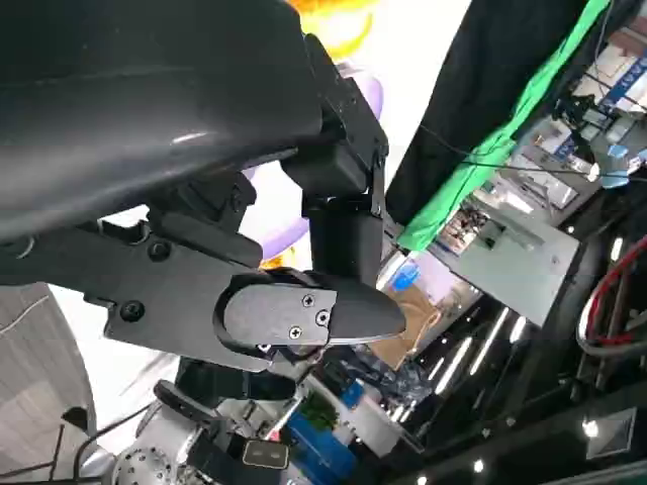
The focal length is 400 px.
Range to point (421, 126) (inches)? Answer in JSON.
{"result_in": 34.8}
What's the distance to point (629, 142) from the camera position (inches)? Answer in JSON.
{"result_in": 39.8}
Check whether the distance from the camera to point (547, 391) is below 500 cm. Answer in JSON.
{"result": true}
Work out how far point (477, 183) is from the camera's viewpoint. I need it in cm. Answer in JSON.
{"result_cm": 112.8}
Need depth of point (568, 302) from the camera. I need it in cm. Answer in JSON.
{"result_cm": 446.3}
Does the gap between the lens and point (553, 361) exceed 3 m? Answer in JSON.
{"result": true}
